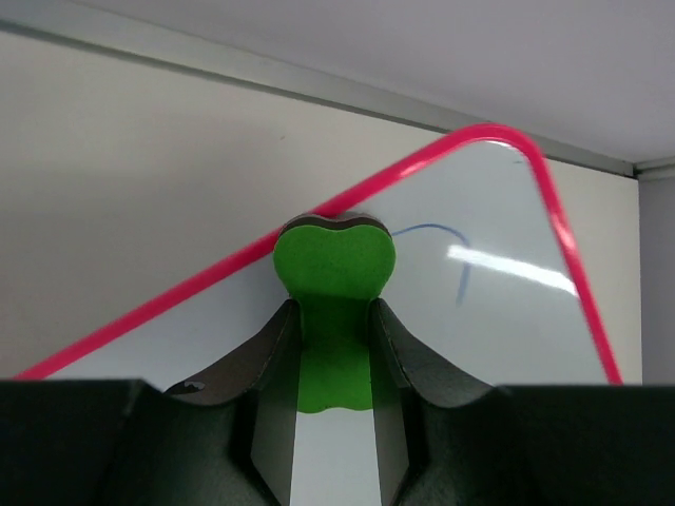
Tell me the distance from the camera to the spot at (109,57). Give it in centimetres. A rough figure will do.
23 centimetres
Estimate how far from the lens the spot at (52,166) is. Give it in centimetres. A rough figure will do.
21 centimetres
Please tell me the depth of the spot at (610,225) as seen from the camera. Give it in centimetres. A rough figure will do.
59 centimetres
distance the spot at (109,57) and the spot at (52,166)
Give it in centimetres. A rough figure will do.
7 centimetres
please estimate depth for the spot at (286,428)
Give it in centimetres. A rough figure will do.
10 centimetres
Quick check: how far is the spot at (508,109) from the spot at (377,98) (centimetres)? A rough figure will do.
16 centimetres
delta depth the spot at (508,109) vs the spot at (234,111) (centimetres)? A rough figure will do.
15 centimetres
